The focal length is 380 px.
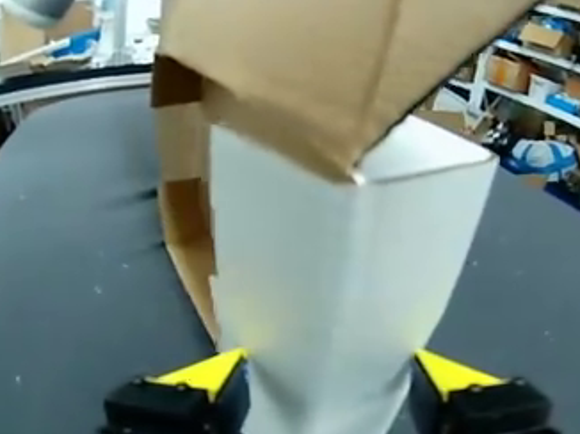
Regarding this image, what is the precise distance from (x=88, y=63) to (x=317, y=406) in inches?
57.40

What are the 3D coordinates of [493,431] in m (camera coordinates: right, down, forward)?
(0.044, 0.048, 0.064)

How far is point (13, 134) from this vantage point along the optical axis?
1.473 ft

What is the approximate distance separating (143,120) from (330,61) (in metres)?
0.53

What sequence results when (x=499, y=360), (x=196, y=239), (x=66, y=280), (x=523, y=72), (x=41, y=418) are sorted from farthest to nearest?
(x=523, y=72)
(x=196, y=239)
(x=66, y=280)
(x=499, y=360)
(x=41, y=418)

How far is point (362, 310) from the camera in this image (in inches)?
2.98

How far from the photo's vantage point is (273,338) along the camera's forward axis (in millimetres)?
95

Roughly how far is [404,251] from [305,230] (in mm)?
21

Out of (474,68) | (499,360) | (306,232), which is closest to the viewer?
(306,232)

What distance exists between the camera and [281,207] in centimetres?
7.8

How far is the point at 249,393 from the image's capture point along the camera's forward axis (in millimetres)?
117

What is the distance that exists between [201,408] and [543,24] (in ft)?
9.47

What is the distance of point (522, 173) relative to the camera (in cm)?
195.5

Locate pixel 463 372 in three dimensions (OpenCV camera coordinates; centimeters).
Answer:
(4.7, 4.3, 8.8)

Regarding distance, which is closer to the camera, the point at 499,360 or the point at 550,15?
the point at 499,360

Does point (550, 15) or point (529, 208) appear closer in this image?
point (529, 208)

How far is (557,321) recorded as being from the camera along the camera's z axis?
21.5 cm

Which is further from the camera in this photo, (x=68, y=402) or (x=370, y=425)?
(x=68, y=402)

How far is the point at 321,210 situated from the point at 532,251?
1.062 feet

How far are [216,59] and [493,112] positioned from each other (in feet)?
9.78

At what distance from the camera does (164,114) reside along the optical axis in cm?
24.3

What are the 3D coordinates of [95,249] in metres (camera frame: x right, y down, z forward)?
(-0.144, 0.024, 0.248)

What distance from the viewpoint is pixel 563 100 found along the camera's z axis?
1939mm
